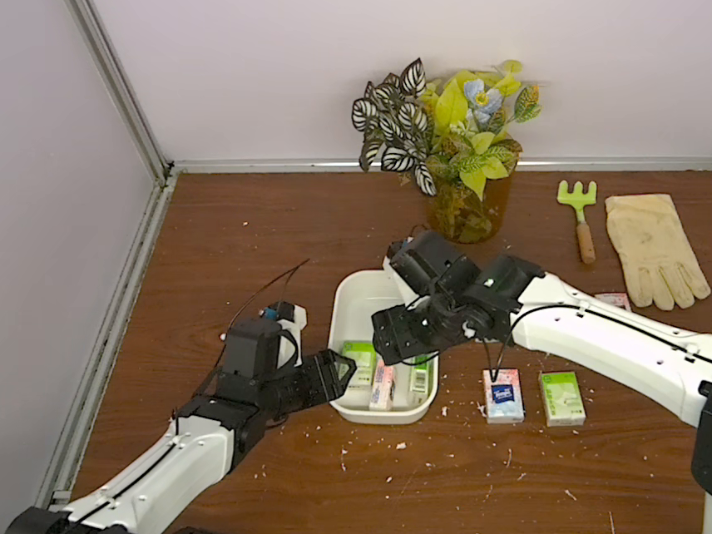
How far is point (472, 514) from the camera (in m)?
0.814
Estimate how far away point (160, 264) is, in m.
1.104
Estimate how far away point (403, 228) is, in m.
1.139
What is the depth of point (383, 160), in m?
0.949
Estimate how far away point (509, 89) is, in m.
0.999
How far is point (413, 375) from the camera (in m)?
0.887
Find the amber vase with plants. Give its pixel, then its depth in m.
(454, 131), 0.984 m
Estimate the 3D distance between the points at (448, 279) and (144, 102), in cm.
81.7
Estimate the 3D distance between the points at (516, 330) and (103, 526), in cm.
37.4
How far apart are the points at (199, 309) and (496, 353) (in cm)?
50.4
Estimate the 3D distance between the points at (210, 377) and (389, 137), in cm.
43.3
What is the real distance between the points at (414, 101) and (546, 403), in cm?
51.2
